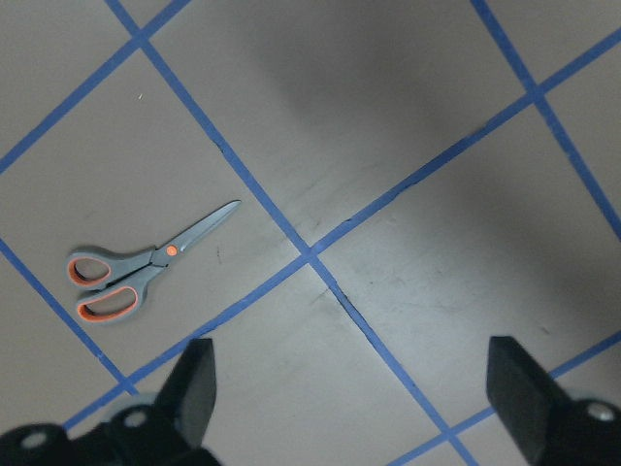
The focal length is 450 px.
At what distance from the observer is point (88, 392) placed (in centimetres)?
48.0

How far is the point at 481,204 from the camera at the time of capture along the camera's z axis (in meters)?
0.41

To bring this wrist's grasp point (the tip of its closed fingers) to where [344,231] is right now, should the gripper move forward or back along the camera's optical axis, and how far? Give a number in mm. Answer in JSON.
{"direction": "forward", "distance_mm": 261}

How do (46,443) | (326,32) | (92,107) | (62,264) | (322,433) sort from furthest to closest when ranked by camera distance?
(322,433) → (62,264) → (92,107) → (326,32) → (46,443)

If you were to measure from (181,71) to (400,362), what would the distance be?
34.0 cm

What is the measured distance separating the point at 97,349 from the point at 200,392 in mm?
402

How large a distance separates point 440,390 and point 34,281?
0.42 meters

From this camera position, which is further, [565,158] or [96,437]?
[565,158]

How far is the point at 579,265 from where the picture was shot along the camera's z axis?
0.42m

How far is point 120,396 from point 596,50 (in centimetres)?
55.4

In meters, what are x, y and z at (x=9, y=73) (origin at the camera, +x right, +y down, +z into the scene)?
(-0.276, -0.141, 0.403)

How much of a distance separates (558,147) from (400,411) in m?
0.29

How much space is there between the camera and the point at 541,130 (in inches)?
15.31

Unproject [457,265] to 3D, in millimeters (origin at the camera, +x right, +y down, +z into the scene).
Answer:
(129, 31, 422)

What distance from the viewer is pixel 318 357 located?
454mm

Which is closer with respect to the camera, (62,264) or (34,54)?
(34,54)

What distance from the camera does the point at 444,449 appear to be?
0.47m

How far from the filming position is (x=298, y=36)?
381mm

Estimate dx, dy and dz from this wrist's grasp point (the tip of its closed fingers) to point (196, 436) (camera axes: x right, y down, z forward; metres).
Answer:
(-0.033, -0.002, -0.078)

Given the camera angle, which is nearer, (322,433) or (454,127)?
(454,127)

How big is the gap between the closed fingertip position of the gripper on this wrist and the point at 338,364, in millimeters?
310

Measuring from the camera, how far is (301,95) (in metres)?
0.39

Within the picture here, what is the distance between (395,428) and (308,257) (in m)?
0.20

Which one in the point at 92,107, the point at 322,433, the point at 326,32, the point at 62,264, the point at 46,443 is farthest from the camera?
the point at 322,433

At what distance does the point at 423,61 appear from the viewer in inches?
14.98

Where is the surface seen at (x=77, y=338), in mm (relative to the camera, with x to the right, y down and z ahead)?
(-248, 109, 464)

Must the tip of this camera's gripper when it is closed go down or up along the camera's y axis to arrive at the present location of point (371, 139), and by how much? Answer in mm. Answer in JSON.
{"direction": "up", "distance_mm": 120}
